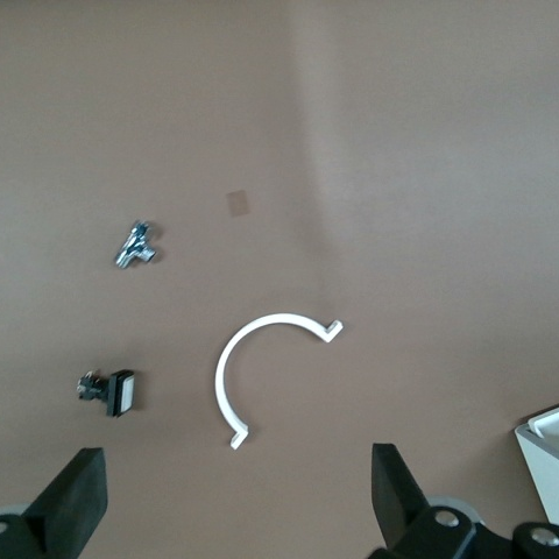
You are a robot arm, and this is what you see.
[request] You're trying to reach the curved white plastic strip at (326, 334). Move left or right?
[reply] right
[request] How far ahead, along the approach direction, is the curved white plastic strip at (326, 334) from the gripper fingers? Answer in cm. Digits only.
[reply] 38.5
